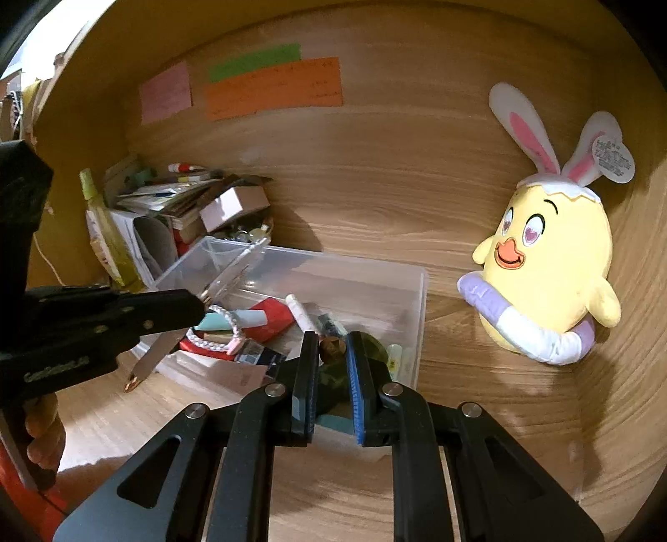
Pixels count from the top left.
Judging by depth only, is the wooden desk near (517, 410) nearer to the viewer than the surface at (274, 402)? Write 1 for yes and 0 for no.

0

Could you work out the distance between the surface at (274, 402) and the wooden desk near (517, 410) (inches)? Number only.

9.2

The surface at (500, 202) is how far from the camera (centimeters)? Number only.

25.7

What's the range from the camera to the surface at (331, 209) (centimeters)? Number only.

34.6

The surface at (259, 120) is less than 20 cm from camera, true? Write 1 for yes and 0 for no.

0

